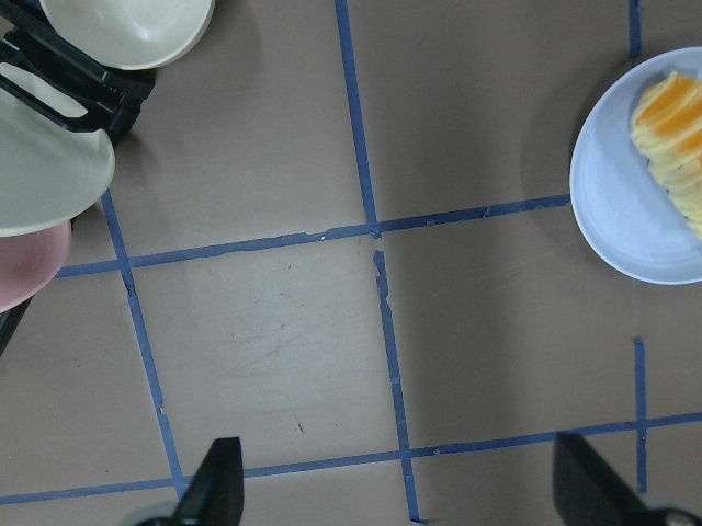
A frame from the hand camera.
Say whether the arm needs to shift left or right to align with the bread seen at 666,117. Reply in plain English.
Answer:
From the hand's current position, the bread seen at 666,117 is to the right.
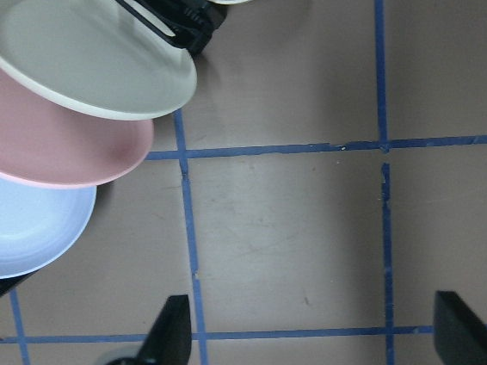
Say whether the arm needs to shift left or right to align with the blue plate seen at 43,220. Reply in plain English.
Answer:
From the hand's current position, the blue plate seen at 43,220 is to the left.
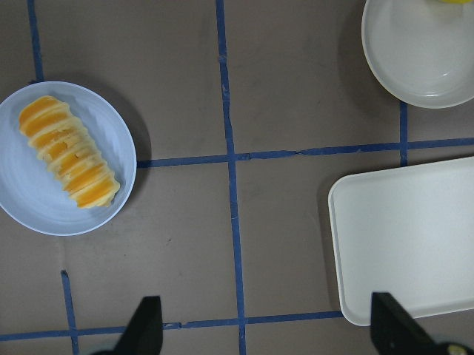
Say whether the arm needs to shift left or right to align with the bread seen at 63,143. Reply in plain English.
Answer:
From the hand's current position, the bread seen at 63,143 is to the left.
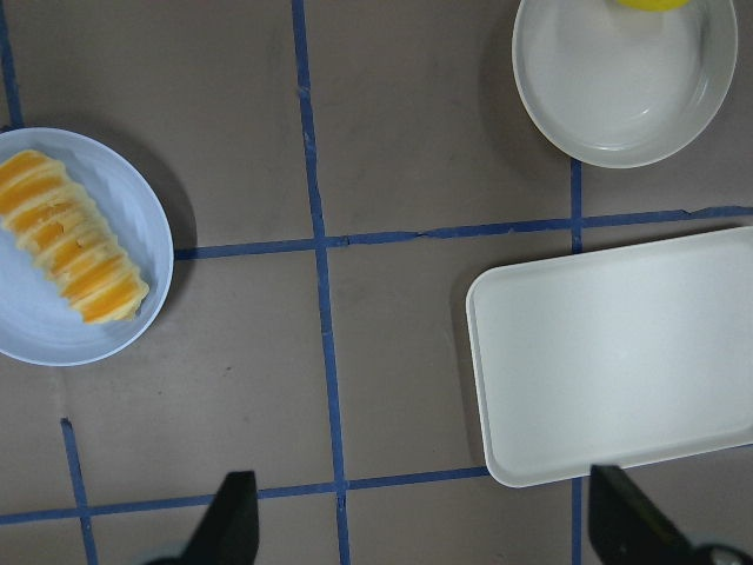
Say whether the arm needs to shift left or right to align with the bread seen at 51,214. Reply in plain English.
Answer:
From the hand's current position, the bread seen at 51,214 is to the left.
